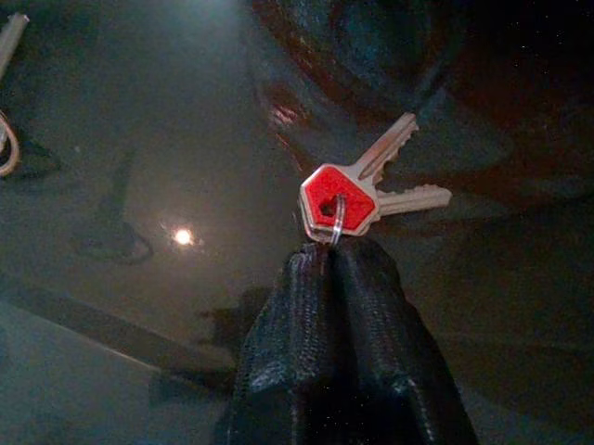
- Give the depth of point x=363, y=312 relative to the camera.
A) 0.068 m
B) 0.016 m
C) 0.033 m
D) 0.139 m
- A
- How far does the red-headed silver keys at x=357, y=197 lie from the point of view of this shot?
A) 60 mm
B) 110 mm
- B
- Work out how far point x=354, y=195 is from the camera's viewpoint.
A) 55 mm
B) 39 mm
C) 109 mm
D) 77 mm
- C
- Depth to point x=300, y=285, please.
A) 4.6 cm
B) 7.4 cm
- B
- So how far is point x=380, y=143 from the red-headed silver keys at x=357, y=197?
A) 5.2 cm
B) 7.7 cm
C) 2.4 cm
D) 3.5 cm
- C
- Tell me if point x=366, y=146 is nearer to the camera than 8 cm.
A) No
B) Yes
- A
